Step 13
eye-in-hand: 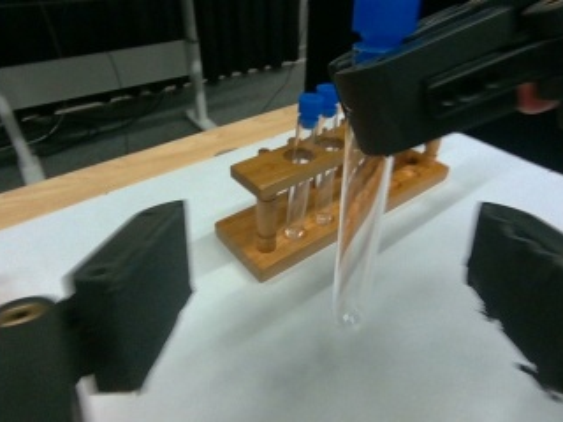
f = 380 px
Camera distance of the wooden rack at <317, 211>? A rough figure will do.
roughly 13 in
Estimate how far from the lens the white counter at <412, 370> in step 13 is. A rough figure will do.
roughly 9 in
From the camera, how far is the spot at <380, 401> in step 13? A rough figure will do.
roughly 9 in
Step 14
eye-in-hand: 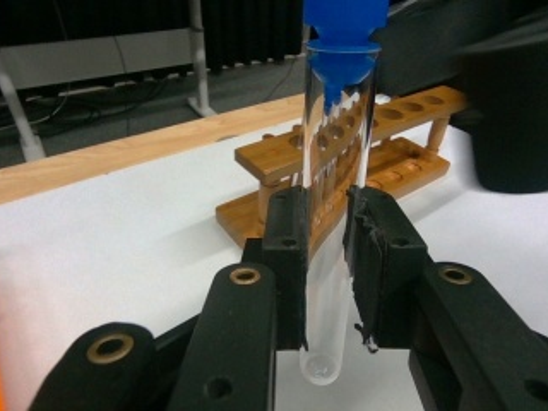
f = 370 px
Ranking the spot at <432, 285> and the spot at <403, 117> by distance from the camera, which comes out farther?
the spot at <403, 117>
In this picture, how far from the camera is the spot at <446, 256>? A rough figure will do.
roughly 12 in
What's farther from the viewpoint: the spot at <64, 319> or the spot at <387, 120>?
the spot at <387, 120>
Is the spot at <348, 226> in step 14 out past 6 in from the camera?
no
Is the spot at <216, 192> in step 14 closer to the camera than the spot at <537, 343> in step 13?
no
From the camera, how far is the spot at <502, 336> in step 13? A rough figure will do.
roughly 10 in
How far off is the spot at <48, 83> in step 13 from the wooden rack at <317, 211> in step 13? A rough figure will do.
roughly 60 in
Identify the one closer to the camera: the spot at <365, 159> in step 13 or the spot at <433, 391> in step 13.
the spot at <365, 159> in step 13
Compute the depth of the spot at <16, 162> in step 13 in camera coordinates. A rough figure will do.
roughly 64 in
